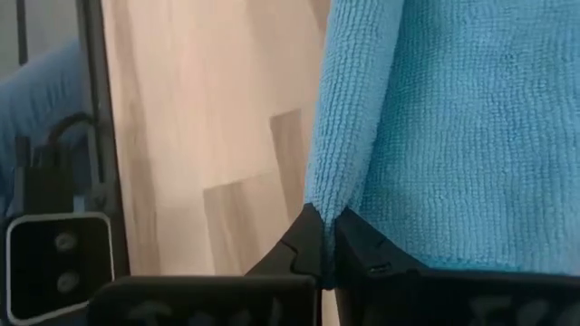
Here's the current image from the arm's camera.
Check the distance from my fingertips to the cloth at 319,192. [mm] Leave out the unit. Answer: 11
